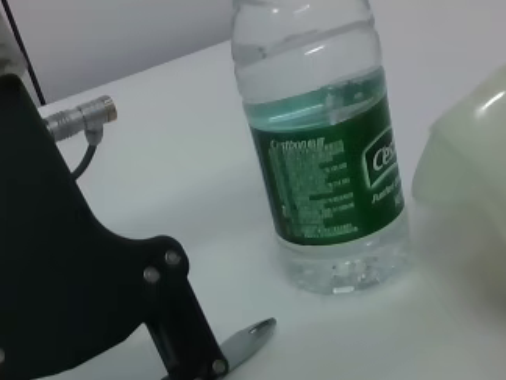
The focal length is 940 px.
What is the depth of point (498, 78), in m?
0.447
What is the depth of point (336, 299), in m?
0.425
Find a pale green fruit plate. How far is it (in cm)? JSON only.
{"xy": [492, 146], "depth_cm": 43.9}
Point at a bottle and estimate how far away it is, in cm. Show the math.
Pixel: (305, 43)
Opposite edges: (249, 121), (387, 99)
Size in pixels = sqrt((387 - 249)**2 + (121 - 99)**2) = 140 px
Real size ~ 5.7 cm
Depth = focal length * real size / size in pixels = 940 * 5.7 / 140 = 38.3 cm
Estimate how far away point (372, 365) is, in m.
0.377
